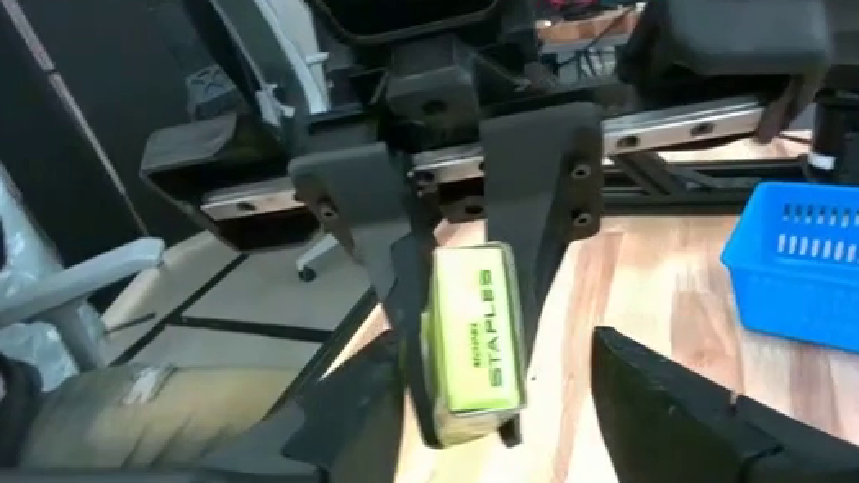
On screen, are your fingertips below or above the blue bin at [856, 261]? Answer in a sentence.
In the 2D image, the fingertips are below the blue bin at [856, 261].
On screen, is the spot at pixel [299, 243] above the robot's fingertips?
Yes.
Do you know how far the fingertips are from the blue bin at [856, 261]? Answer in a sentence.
The Euclidean distance from the gripper fingertips to the blue bin at [856, 261] is 0.366 m.
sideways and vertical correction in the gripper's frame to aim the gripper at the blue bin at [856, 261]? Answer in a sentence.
It's 0.263 m right and 0.067 m down in the gripper's frame.
